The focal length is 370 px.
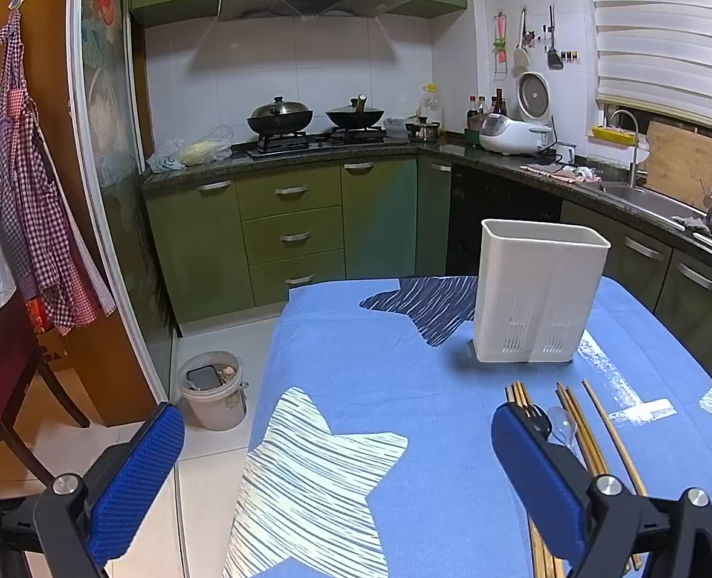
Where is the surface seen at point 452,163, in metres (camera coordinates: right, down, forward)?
(0.415, -0.538, 1.496)

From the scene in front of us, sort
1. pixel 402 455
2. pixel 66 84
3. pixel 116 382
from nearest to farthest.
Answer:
pixel 402 455
pixel 66 84
pixel 116 382

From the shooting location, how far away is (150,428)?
0.281 feet

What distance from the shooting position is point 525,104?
5.038 ft

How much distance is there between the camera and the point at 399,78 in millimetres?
2067

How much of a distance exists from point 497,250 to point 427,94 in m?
2.17

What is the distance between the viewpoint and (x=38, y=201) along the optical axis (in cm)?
71.0

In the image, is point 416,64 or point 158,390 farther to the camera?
point 416,64

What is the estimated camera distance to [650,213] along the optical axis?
760mm

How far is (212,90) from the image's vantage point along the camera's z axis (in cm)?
171.7

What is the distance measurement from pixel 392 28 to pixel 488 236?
7.264 ft

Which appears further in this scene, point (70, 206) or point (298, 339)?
point (70, 206)

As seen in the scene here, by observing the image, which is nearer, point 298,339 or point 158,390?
point 298,339

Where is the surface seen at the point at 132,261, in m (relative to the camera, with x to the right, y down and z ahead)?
(-0.798, -0.107, 1.163)

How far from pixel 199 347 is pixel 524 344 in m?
1.58

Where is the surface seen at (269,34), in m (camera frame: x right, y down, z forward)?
(-0.461, -1.430, 1.686)

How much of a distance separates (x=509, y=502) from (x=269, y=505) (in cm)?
20.3

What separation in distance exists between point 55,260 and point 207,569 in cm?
95.9

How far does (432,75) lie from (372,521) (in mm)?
2507

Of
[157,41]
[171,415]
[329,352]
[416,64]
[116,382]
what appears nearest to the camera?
[171,415]

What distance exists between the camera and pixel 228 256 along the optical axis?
162.8cm

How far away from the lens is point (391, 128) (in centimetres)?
210.1

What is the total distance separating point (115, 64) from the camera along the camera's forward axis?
1051 mm
